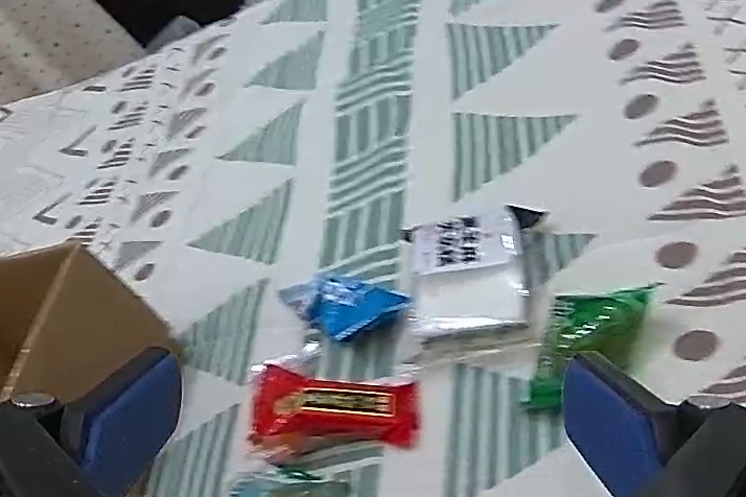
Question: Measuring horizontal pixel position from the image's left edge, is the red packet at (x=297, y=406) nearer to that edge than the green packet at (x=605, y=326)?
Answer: yes

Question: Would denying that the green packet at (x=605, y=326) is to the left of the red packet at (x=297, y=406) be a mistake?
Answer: no

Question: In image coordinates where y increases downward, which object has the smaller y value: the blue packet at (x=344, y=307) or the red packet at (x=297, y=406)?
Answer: the blue packet

